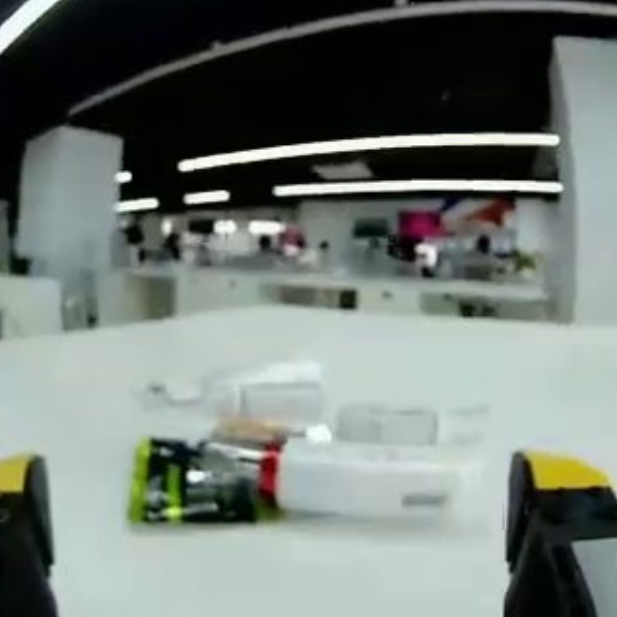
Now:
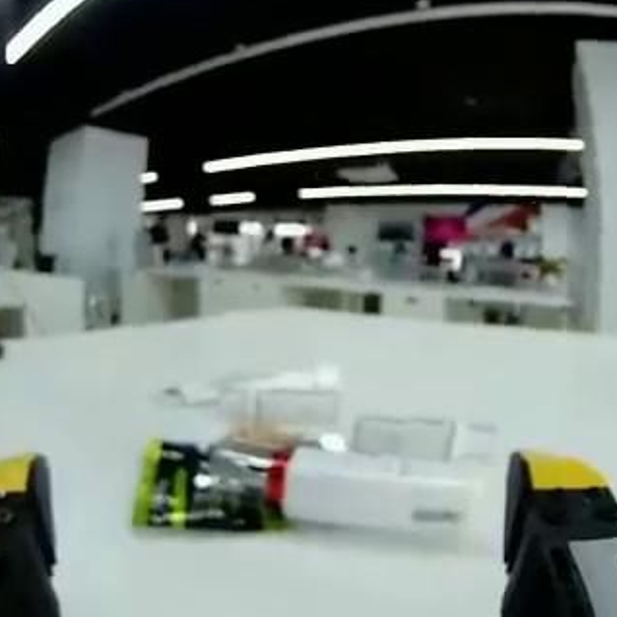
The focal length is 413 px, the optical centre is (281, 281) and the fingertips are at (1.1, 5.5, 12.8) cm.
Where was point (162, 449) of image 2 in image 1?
[151, 446]
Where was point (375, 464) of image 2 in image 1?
[363, 454]
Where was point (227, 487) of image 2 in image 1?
[220, 480]
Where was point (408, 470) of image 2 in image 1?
[395, 458]
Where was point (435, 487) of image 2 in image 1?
[424, 473]
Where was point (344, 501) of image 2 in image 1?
[336, 490]
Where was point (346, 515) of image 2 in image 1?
[338, 503]
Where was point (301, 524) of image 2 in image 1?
[295, 514]
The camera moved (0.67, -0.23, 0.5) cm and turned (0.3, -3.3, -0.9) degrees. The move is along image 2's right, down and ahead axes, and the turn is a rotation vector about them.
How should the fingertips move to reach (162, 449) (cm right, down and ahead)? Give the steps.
Match in image 1: (151, 446)
Lens distortion: too large to triangulate
Depth ≈ 30.3 cm
Right of the camera ≈ -9.6 cm
Down from the camera ≈ 13.5 cm
From the fingertips = (right, down, depth) − fingertips = (-9.6, 13.5, 30.3) − (1.1, 5.5, 12.8) = (-10.7, 8.0, 17.5) cm
Between the fingers? no
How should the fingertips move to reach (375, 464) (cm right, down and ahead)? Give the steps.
Match in image 1: (363, 454)
Lens distortion: too large to triangulate
Depth ≈ 22.5 cm
Right of the camera ≈ 5.6 cm
Down from the camera ≈ 10.9 cm
From the fingertips = (right, down, depth) − fingertips = (5.6, 10.9, 22.5) − (1.1, 5.5, 12.8) = (4.5, 5.4, 9.7) cm
Between the fingers? no
